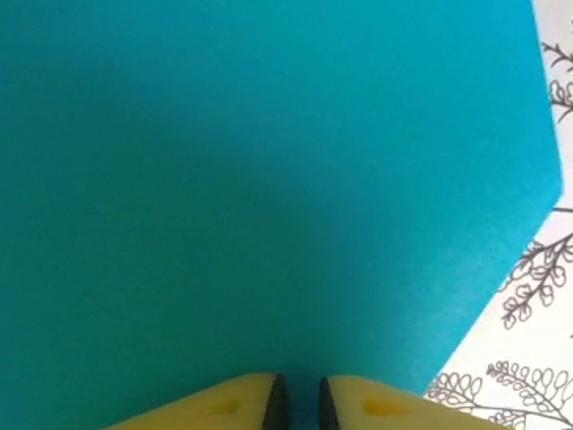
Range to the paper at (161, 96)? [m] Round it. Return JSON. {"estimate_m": 0.08}
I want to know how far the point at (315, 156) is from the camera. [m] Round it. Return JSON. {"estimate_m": 0.09}
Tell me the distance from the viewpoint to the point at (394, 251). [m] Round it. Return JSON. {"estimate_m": 0.09}
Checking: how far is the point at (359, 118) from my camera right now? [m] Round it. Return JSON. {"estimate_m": 0.09}
